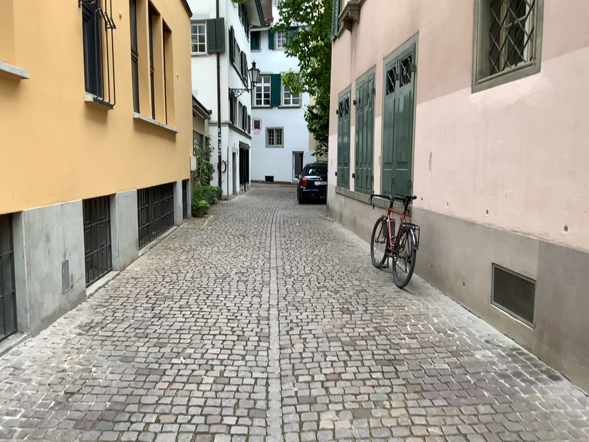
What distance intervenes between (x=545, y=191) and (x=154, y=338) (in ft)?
10.6

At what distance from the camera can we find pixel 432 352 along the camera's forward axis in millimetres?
3791

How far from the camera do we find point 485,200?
14.5 ft

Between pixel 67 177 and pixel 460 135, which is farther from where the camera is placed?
pixel 460 135

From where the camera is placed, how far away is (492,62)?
4461 mm

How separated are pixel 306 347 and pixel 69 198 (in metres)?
2.65

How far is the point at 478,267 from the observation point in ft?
14.9

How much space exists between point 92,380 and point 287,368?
134cm

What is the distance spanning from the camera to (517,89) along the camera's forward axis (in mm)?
3918

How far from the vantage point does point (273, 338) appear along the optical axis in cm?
416

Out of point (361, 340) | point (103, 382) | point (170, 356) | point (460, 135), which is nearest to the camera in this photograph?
point (103, 382)

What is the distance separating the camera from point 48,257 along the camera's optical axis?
4250mm

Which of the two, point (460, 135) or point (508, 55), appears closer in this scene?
point (508, 55)

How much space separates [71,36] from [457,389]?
14.7ft

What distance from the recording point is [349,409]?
2971 millimetres

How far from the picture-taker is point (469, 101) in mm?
4734

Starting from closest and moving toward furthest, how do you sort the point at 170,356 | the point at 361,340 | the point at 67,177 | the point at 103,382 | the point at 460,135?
1. the point at 103,382
2. the point at 170,356
3. the point at 361,340
4. the point at 67,177
5. the point at 460,135

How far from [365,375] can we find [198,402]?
117 centimetres

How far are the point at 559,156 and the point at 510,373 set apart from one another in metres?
1.53

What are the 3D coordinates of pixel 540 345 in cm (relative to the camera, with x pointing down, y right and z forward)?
(91, 185, 360)

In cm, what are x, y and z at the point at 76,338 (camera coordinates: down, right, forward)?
(95, -172, 395)

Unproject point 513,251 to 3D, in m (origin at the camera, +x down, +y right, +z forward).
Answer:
(0.24, 1.82, 3.98)
